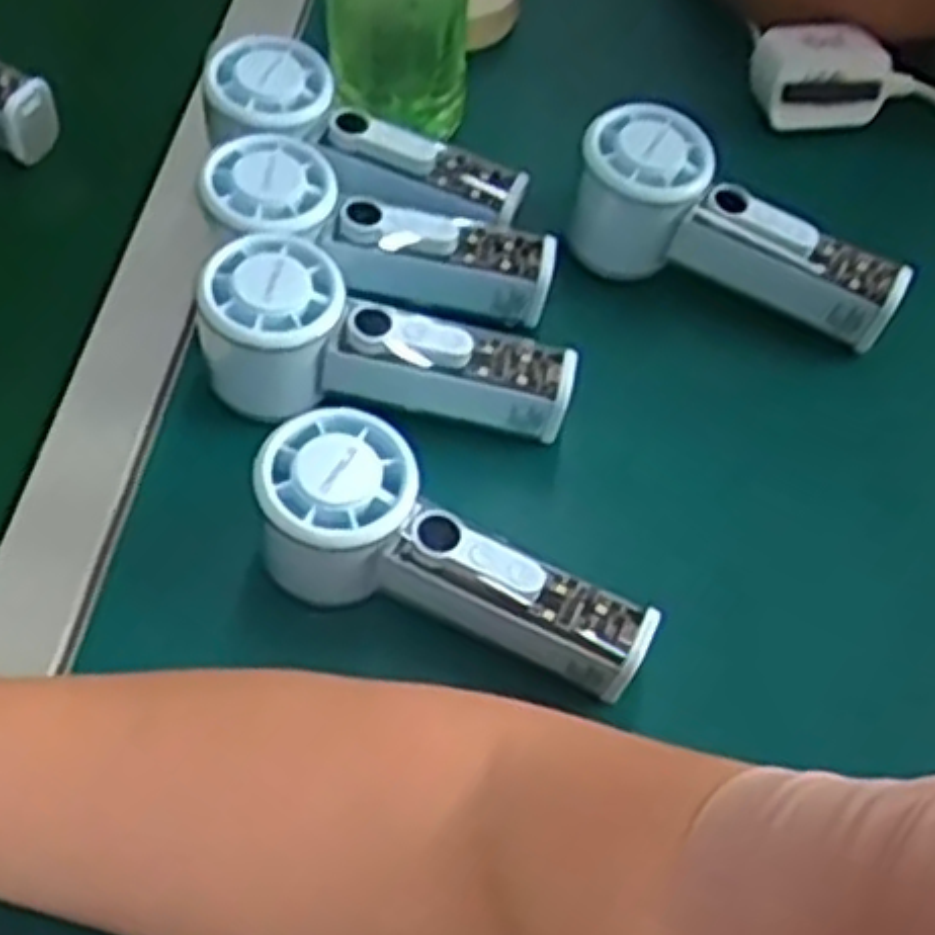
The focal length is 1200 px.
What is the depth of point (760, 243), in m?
0.53
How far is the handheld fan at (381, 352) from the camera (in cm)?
49.2
